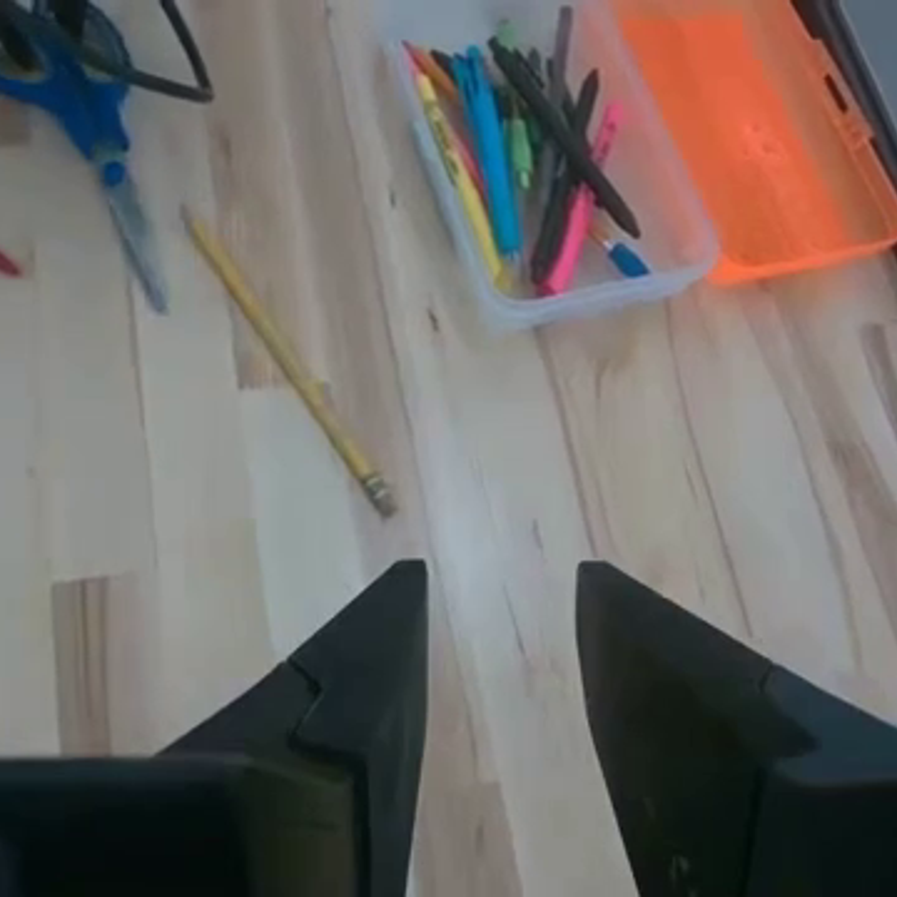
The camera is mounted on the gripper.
### Suppose the picture is drawn on a screen starting at its bottom row. Which shows up first, the yellow pencil at (377, 487) or the blue-handled scissors at (71, 90)?
The yellow pencil

### Which has fewer pixel columns between it and the image's left edge: the black pen at (569, 140) or the blue-handled scissors at (71, 90)?
The blue-handled scissors

### For someone standing opposite the camera and facing it, is the black pen at (569, 140) to their left or right of the blue-handled scissors at (71, 90)?
Left

### If you read the image row by row starting at the top edge, which of the yellow pencil at (377, 487) or the black pen at (569, 140) comes up first?
The black pen

